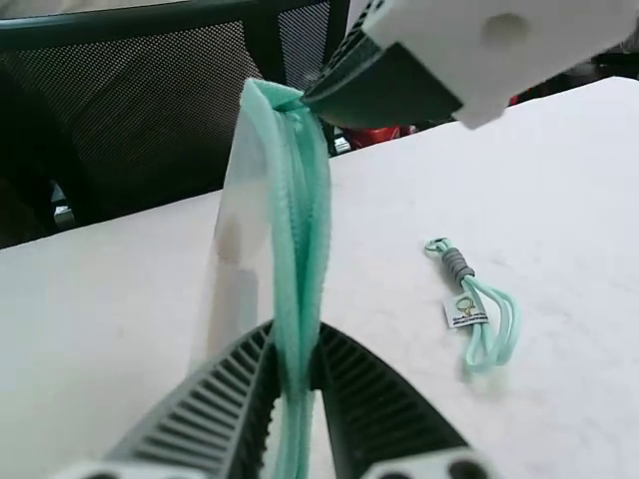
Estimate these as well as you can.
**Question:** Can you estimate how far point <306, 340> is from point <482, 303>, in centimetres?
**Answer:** About 21.1 cm, straight-line.

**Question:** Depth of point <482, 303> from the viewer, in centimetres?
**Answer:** It's about 29.5 cm away.

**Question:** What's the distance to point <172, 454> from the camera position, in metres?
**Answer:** 0.078 m, roughly.

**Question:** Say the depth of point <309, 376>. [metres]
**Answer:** I'd say 0.117 m.

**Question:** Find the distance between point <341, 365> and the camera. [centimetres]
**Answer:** The camera is 10.9 cm from point <341, 365>.

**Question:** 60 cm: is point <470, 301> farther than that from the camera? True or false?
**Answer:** False

